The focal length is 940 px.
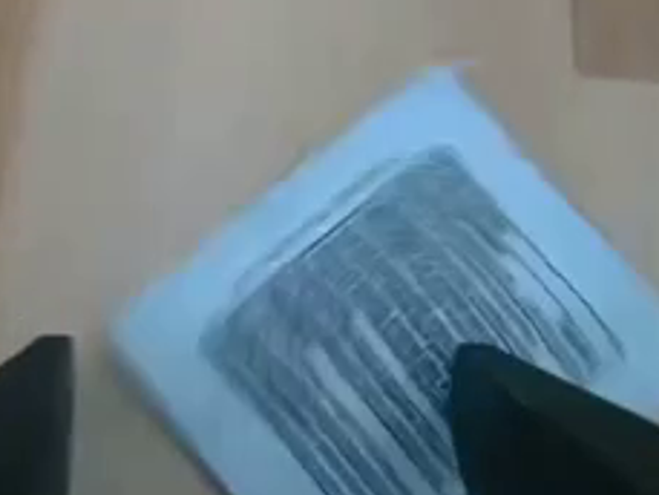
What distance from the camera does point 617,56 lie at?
12.9 cm

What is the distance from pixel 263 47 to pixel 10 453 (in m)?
0.065

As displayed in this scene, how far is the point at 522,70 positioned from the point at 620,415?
0.172ft

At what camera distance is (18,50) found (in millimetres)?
116

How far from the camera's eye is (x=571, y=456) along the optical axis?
0.277ft

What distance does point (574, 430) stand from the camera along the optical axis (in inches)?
3.41

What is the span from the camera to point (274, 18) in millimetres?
122

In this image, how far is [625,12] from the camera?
13.0 cm

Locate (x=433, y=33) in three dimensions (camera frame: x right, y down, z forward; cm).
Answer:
(1.3, -2.8, 12.5)

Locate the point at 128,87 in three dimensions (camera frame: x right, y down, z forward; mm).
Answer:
(-26, -21, 117)

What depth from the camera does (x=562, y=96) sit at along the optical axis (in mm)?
127

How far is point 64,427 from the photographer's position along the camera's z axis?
92 mm

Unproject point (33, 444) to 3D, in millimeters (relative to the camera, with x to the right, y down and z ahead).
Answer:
(-27, 18, 82)

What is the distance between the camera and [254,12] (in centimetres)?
12.2

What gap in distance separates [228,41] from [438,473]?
59mm
